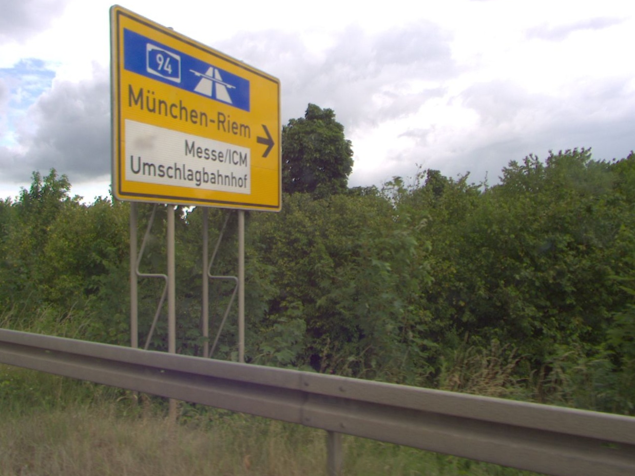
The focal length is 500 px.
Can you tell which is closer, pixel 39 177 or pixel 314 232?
pixel 314 232

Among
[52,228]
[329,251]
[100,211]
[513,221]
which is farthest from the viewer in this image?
[52,228]

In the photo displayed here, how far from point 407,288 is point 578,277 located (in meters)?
7.18

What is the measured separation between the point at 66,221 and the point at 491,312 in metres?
16.1

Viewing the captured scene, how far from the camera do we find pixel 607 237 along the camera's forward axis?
13.0m

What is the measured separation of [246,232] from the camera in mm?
15695

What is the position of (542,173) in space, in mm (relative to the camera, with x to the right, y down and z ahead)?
(18510, -5177, 44013)

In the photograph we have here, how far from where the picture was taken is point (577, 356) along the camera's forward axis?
413 inches

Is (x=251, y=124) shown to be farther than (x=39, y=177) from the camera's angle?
No

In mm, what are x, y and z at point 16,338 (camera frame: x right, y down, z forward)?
(-4362, 1404, 6896)

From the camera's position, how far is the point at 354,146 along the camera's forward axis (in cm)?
2068

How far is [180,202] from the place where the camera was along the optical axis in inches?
174

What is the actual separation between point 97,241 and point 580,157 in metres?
41.4

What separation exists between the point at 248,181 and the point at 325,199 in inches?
539

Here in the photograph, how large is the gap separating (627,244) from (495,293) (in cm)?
300

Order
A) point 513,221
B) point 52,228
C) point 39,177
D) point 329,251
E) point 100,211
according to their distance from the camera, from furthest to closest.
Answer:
1. point 39,177
2. point 52,228
3. point 100,211
4. point 329,251
5. point 513,221

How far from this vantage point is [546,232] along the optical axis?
13.5m

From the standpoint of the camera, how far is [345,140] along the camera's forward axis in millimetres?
19777

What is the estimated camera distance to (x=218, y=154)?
494 centimetres

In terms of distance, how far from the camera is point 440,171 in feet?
95.0

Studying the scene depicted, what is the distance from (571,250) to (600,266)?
1.94 meters

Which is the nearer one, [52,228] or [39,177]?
[52,228]

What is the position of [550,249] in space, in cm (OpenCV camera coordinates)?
(544, 27, 1251)
